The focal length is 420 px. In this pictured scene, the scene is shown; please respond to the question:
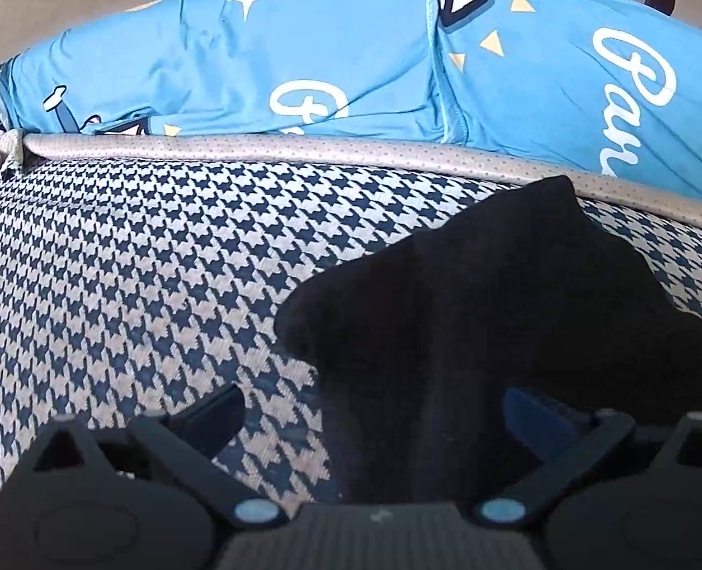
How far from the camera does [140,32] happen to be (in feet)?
1.225

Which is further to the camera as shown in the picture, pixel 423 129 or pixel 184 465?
pixel 423 129

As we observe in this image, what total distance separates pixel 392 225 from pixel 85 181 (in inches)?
13.76

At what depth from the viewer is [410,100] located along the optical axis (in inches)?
13.14

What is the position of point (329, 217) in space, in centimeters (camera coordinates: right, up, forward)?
(-1.6, 4.9, 29.7)

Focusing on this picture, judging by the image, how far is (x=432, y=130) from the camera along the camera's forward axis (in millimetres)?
343

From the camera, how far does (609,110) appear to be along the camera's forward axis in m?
0.283

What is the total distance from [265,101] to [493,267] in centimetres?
29.7

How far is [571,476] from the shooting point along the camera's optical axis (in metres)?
0.065

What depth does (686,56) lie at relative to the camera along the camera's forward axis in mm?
232

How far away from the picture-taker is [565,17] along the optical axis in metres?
0.261

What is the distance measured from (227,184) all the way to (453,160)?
19.2 cm

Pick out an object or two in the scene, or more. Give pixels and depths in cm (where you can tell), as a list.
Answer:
- black garment [488, 308]
- blue printed cover [538, 73]: 28.9 cm
- houndstooth cushion [119, 263]: 28.7 cm

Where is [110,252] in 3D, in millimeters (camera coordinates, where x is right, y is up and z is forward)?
(-196, 27, 298)

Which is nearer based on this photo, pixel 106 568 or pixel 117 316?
pixel 106 568

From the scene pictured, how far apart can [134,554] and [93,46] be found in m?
0.580

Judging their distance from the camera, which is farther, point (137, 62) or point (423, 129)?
point (137, 62)

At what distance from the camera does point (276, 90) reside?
0.366 metres
